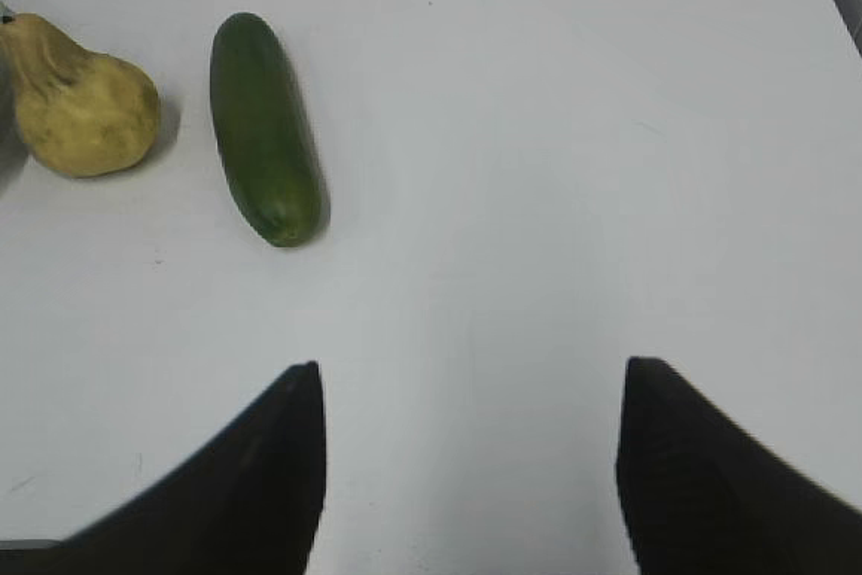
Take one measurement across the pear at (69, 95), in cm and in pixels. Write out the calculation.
Actual span ≈ 6.5 cm
Edge pixels: (36, 159), (93, 51)
Span in the image = sqrt((93 - 36)^2 + (159 - 51)^2) = 122 px
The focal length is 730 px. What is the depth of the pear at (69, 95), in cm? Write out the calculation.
Depth = focal length * actual span / span in the image = 730 * 6.5 / 122 = 38.9 cm
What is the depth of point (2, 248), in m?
0.395
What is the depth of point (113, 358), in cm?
36.0
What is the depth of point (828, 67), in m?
0.480
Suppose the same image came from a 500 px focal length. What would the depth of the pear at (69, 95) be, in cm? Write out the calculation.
Depth = focal length * actual span / span in the image = 500 * 6.5 / 122 = 26.6 cm
